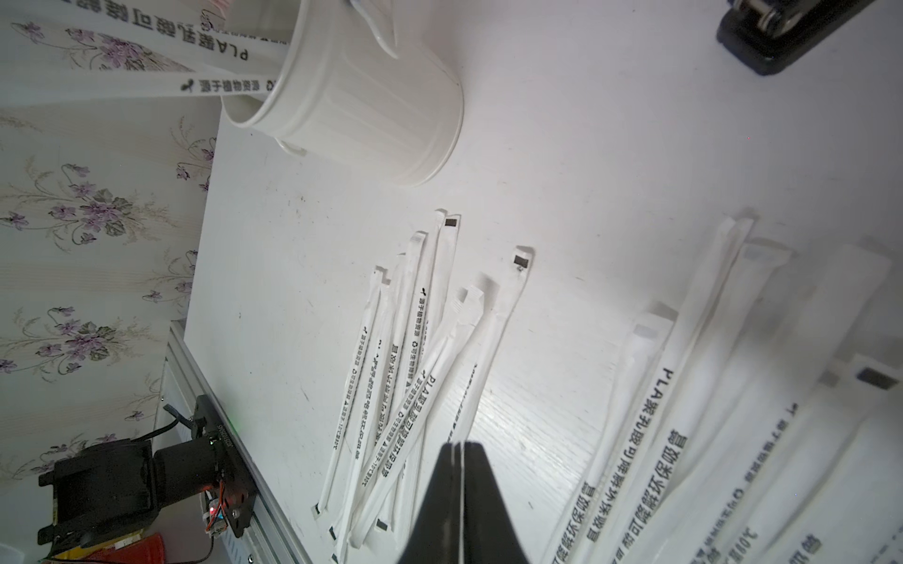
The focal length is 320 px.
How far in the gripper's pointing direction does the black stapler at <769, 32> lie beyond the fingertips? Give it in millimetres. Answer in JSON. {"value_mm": 80}
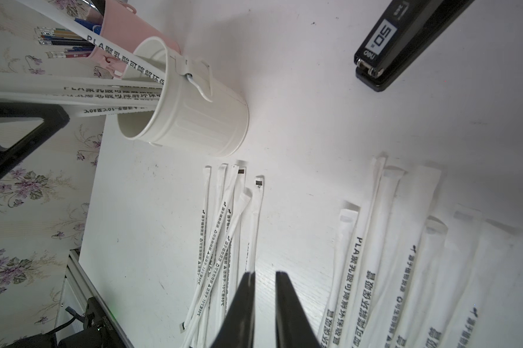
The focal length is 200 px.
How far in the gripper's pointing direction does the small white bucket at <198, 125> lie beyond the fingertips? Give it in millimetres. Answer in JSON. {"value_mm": 138}
